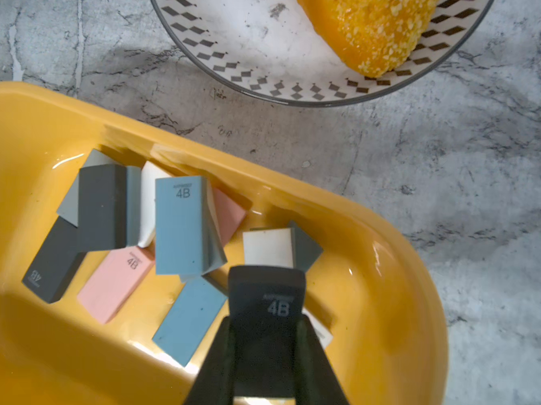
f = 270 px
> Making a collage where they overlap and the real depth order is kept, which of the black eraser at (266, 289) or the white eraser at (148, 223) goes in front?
The black eraser
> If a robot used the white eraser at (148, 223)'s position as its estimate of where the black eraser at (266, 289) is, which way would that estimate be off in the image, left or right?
Left
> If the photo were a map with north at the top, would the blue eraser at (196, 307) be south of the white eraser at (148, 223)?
Yes
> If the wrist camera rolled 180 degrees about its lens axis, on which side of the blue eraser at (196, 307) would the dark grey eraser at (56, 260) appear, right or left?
Right
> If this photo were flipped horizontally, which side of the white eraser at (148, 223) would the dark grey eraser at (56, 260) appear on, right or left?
Right
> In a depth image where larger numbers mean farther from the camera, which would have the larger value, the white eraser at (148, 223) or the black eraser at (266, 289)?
The white eraser
